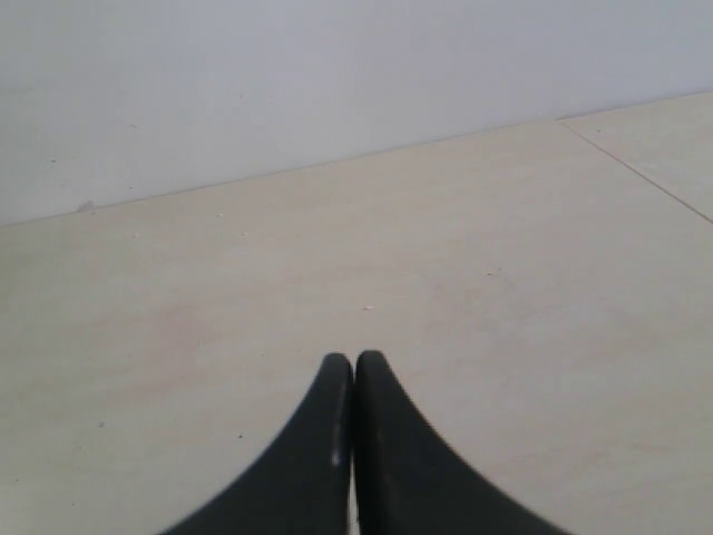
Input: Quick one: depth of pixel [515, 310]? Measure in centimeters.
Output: 42 centimeters.
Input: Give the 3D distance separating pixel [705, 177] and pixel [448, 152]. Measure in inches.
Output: 11 inches.
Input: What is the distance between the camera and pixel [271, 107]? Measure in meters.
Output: 0.65 meters.
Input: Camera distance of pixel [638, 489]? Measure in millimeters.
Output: 288 millimeters.
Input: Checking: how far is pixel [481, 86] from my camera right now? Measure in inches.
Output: 27 inches.
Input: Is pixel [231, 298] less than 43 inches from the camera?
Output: Yes.
